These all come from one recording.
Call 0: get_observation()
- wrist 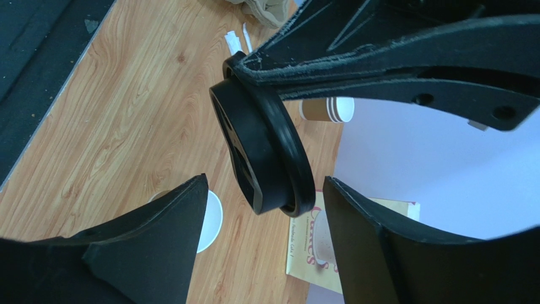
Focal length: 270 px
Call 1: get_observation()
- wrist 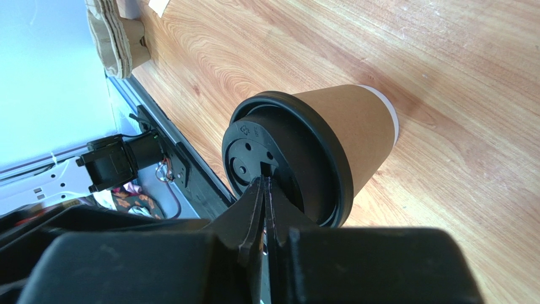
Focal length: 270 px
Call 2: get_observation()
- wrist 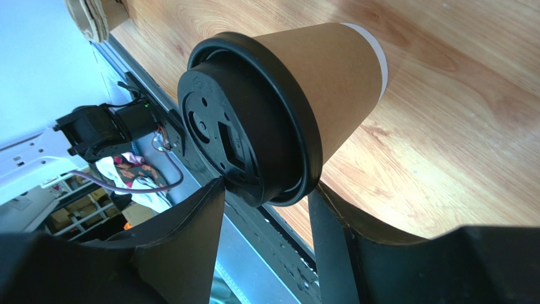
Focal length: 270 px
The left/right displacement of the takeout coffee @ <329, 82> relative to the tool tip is 3 cm right.
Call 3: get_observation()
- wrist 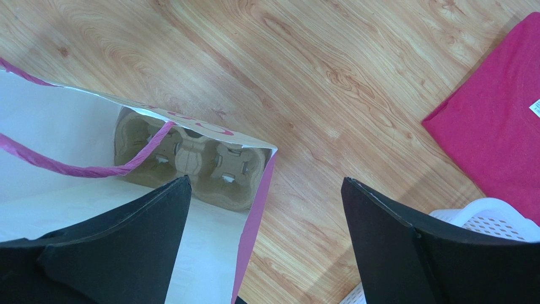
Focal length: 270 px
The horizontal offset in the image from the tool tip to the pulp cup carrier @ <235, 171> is 5 cm left.
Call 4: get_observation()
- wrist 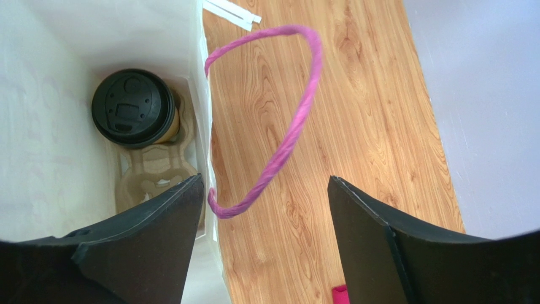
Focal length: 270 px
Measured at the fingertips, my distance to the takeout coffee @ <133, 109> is 21 cm.
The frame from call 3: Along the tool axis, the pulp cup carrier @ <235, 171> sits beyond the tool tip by 16 cm.
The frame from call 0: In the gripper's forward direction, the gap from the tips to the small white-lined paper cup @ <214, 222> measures 9 cm.
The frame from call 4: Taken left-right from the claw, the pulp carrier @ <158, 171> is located 14 cm left.
